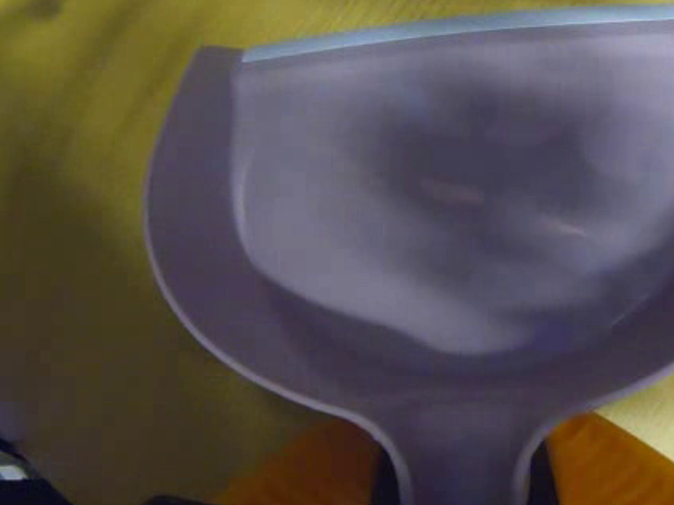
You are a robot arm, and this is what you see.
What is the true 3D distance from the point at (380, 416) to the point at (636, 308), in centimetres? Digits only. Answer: 8.0
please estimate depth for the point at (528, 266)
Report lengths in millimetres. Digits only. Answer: 143
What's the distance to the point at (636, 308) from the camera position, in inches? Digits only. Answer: 5.0
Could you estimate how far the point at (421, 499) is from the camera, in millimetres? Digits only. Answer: 102
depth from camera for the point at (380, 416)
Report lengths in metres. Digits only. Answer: 0.122
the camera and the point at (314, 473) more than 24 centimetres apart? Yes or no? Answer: no
